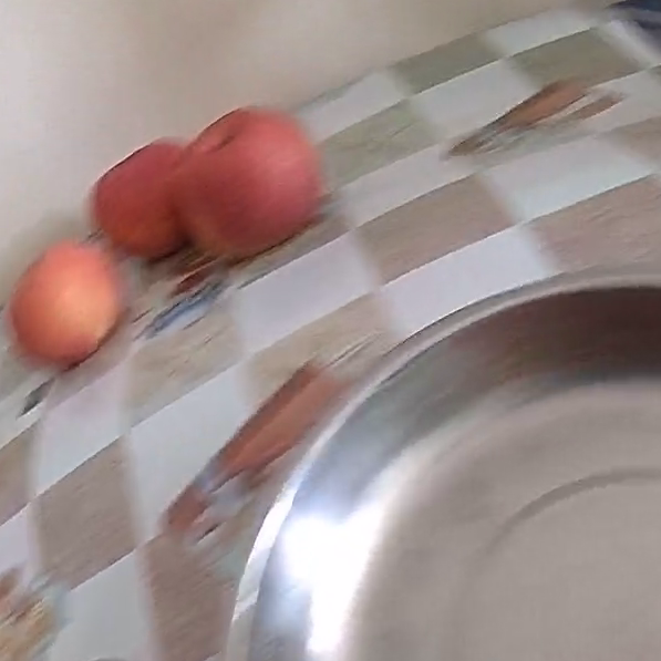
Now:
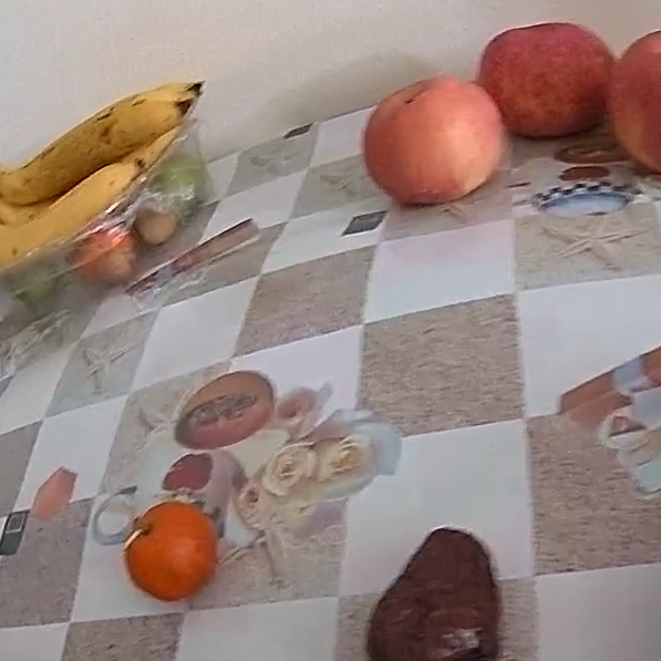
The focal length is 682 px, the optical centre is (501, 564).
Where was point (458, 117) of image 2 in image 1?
[69, 280]
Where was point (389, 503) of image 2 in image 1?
[66, 651]
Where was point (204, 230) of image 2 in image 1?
out of view
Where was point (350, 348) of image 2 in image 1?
[29, 523]
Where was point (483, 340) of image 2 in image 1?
[108, 485]
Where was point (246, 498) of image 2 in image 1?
out of view
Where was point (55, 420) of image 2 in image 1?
out of view
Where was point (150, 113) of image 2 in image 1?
out of view
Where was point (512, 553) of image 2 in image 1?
out of view
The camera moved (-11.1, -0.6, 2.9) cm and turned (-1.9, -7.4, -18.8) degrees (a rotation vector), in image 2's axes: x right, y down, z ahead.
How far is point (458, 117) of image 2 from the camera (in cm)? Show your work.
Match in image 1: (69, 280)
Lens distortion: too large to triangulate
Depth: about 27.3 cm
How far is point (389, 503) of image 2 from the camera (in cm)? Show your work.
Match in image 1: (66, 651)
Lens distortion: too large to triangulate
Depth: about 23.7 cm
